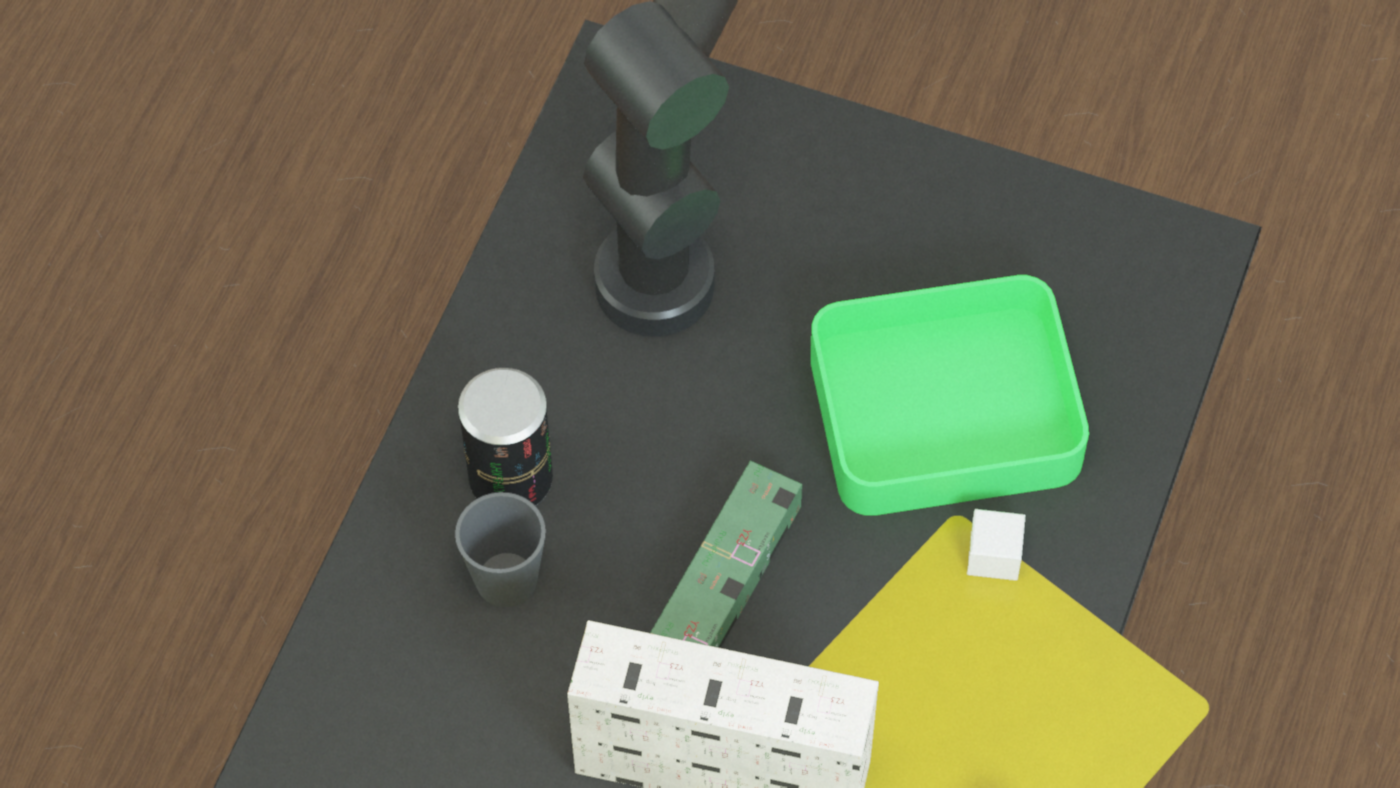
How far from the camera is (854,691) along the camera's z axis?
2286 millimetres

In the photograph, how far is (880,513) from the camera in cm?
251.8

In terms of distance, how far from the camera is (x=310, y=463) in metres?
3.352

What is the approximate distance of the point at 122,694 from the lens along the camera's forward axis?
3.224 metres

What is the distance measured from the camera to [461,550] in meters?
2.416

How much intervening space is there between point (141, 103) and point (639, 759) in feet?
4.815

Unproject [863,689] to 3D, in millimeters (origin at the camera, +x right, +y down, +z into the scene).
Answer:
(116, 210, 2286)

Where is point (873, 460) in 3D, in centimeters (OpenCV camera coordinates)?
(13.7, 5.2, 253.9)

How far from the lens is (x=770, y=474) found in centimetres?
249.2

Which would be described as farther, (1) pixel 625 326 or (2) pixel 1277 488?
(2) pixel 1277 488

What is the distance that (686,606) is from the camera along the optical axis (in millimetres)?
2437

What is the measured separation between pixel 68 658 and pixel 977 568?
1.150m

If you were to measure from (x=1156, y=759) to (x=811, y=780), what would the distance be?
0.279m

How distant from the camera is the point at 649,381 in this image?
257.9 cm

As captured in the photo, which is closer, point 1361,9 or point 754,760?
point 754,760

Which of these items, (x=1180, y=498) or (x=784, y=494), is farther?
(x=1180, y=498)

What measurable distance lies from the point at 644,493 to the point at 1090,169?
1149 mm
